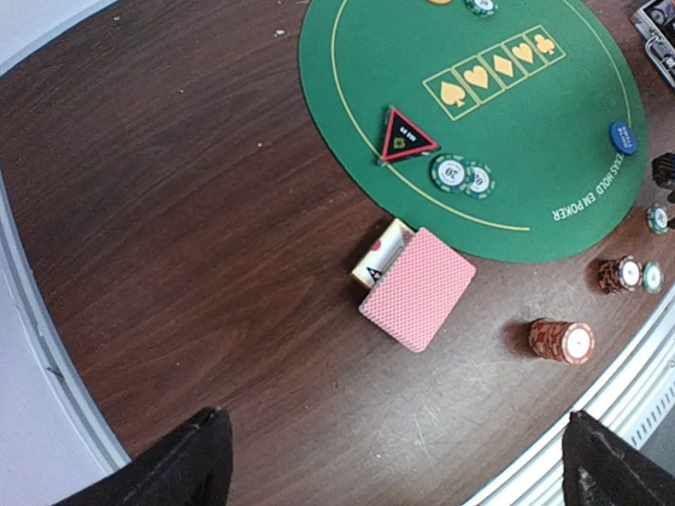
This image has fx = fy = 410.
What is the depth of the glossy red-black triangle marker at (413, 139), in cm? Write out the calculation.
Actual size ≈ 5.2 cm
Edges: (385, 135), (436, 143)
Size in the image = √((436 − 385)² + (143 − 135)²) = 52 px
Distance from the camera = focal length × actual size ÷ size in the image = 410 × 5.2 ÷ 52 = 41.0 cm
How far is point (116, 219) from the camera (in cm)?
33.0
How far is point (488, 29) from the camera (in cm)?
46.9
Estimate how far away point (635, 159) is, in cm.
47.9
